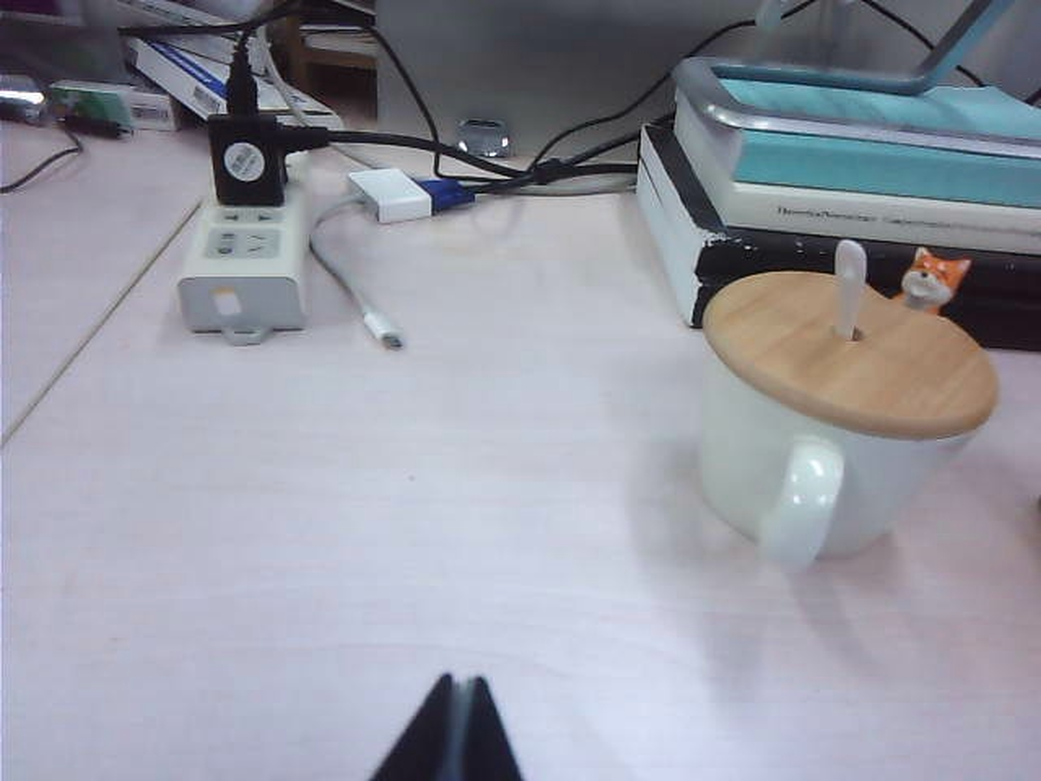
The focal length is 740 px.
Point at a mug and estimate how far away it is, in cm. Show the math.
Position in the image: (810, 487)
Edge pixels: (789, 568), (832, 425)
Size in the image = sqrt((832 - 789)**2 + (568 - 425)**2) = 149 px
True size ~ 4.9 cm
Depth = focal length * true size / size in the image = 740 * 4.9 / 149 = 24.3 cm
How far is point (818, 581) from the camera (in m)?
0.283
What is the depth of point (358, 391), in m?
0.350
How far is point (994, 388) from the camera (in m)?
0.257
